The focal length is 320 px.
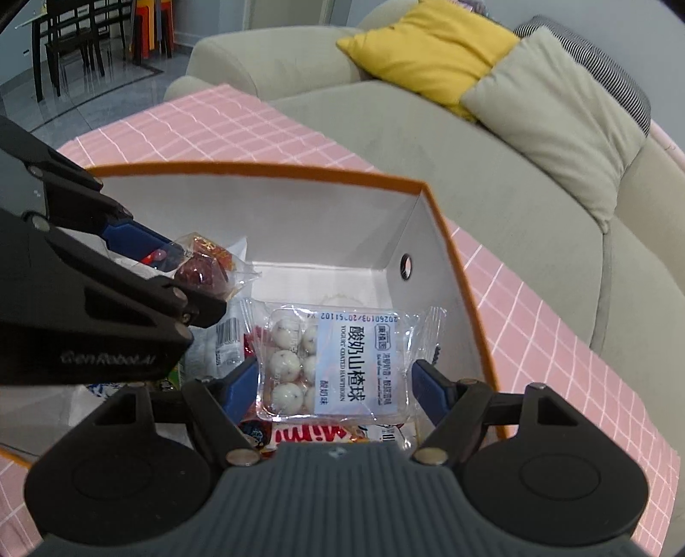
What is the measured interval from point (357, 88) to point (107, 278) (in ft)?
2.41

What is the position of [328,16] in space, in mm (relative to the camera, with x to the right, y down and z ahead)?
(-89, -2296, 1959)

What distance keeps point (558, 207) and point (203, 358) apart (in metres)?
0.64

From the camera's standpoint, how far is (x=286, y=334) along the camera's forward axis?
0.475 ft

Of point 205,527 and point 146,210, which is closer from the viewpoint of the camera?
point 205,527

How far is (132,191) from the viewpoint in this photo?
20.7cm

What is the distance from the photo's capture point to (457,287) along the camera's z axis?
192mm

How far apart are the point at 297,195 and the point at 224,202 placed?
5.8cm

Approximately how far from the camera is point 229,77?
1.796 feet

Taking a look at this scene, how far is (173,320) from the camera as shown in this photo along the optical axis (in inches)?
3.65

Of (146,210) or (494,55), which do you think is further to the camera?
(494,55)

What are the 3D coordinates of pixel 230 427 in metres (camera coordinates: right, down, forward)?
(-0.025, 0.032, 0.067)

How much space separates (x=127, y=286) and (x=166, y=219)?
0.605ft

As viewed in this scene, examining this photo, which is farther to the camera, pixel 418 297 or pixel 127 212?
pixel 418 297

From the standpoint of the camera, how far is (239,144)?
0.41 metres

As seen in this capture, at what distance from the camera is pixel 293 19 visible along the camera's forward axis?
1.82m

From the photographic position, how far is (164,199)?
220 millimetres
